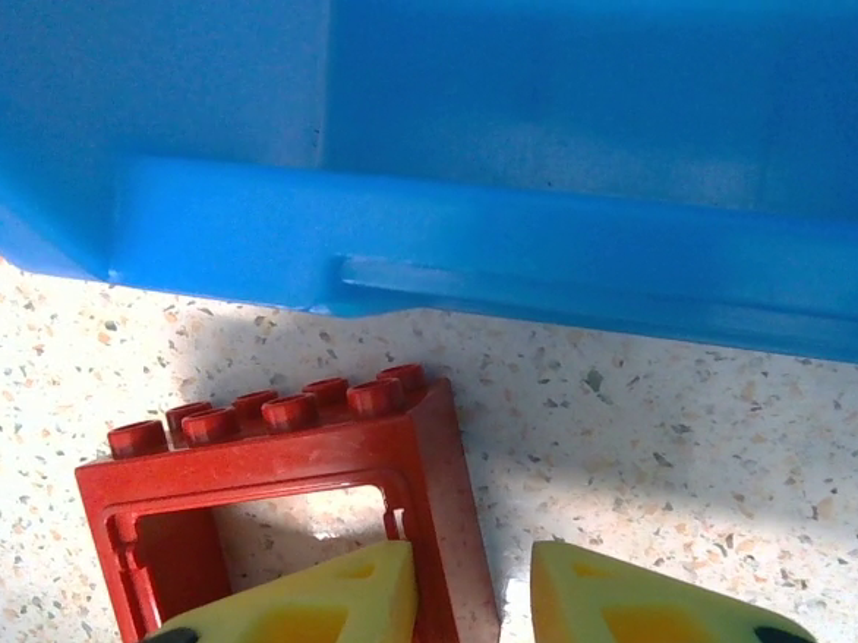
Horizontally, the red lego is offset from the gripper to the left.
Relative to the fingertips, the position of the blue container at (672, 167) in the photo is higher.
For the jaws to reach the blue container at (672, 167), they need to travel 1.5 inches right, 2.2 inches up and 1.6 inches forward.
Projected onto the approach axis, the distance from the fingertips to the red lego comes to 0.3 inches.
